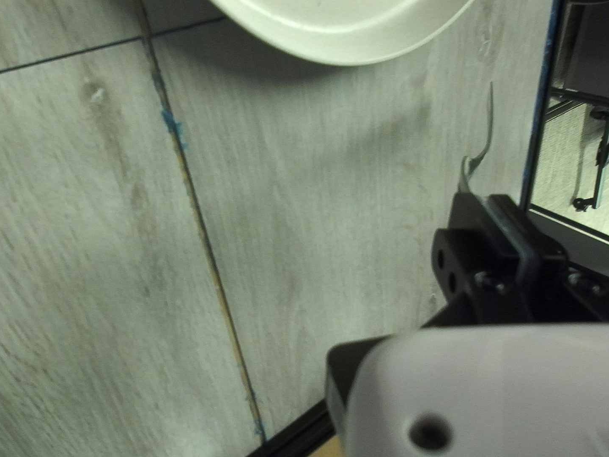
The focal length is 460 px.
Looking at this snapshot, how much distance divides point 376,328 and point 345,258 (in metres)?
0.091

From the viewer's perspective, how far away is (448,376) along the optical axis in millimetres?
73

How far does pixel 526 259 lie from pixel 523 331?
46 millimetres

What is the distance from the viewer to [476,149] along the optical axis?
35.8 centimetres

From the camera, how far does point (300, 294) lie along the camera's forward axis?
301 millimetres

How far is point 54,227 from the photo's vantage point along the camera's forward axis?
191mm

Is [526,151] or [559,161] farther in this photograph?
[559,161]

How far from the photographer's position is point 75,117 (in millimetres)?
179

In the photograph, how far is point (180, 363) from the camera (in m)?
0.262

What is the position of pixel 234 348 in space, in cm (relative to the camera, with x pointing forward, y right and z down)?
(28.5, -4.4, 7.5)

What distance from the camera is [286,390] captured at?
1.098ft

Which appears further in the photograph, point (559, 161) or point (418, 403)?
point (559, 161)

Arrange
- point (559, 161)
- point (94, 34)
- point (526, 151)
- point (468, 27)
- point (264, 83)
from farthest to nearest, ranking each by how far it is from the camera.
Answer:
1. point (559, 161)
2. point (526, 151)
3. point (468, 27)
4. point (264, 83)
5. point (94, 34)

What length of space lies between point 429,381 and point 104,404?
22.2 cm

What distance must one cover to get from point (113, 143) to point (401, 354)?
16.0 cm

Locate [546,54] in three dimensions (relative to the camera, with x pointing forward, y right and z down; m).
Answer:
(0.362, 0.191, -0.138)

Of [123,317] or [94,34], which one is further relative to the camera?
[123,317]

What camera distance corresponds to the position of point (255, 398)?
317 millimetres

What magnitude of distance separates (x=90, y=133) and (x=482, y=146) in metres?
0.289

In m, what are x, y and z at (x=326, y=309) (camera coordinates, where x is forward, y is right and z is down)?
(0.324, 0.016, 0.058)

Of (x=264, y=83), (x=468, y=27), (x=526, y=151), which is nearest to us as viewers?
(x=264, y=83)

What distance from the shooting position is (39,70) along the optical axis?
0.543ft

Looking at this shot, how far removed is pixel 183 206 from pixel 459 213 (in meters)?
0.134
